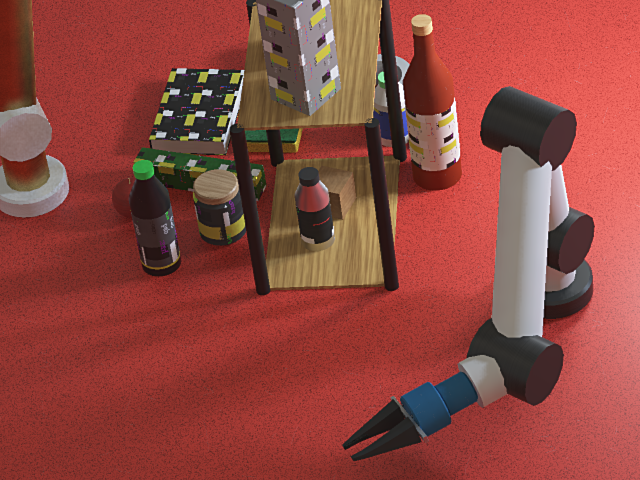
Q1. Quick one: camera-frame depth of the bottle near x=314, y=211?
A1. 426 cm

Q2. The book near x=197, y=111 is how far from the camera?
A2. 455 cm

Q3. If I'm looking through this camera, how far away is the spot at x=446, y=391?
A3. 389 cm

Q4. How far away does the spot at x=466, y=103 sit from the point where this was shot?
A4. 454 cm

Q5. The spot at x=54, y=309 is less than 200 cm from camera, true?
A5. No

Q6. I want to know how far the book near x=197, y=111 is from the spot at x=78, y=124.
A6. 20 cm

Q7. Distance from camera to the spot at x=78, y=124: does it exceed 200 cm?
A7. Yes

